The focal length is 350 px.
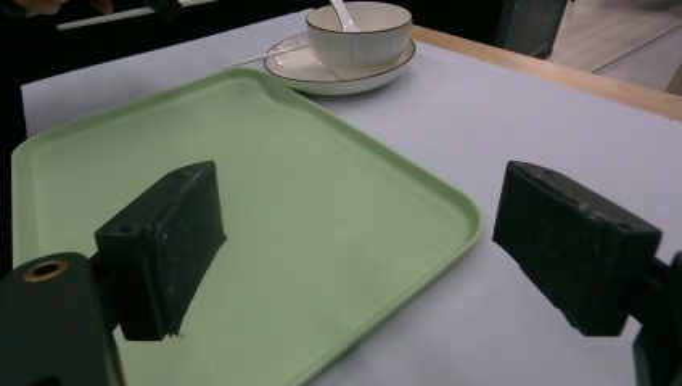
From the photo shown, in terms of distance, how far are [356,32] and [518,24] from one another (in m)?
1.37

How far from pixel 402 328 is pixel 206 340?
106 mm

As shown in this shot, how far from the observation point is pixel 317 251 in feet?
0.75

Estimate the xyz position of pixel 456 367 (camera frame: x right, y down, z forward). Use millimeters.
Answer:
(57, 86, 170)

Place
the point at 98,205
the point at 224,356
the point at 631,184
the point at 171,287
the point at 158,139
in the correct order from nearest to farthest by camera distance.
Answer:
1. the point at 171,287
2. the point at 224,356
3. the point at 631,184
4. the point at 98,205
5. the point at 158,139

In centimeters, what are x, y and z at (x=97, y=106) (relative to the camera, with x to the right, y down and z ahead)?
(-30.4, -10.7, 43.3)

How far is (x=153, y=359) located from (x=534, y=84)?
434 millimetres

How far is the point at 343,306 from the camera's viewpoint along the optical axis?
0.647ft

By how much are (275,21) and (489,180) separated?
558mm

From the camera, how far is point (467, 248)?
0.21 metres

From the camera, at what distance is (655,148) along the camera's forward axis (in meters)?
0.29

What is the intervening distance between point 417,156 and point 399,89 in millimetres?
133

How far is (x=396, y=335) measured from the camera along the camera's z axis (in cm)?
18.5

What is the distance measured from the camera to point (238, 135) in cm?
34.6

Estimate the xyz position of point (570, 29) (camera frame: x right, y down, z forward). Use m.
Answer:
(1.623, -1.151, 2.450)

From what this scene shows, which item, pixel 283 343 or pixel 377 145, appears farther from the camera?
pixel 377 145

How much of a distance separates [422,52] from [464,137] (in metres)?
0.22

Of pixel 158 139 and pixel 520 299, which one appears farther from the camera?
pixel 158 139

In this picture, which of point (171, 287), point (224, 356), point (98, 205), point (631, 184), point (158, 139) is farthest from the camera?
point (158, 139)

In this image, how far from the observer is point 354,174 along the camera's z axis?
285 mm

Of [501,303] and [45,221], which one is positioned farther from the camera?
[45,221]

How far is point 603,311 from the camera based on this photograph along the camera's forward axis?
2.80 inches

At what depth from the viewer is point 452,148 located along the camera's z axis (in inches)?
12.17
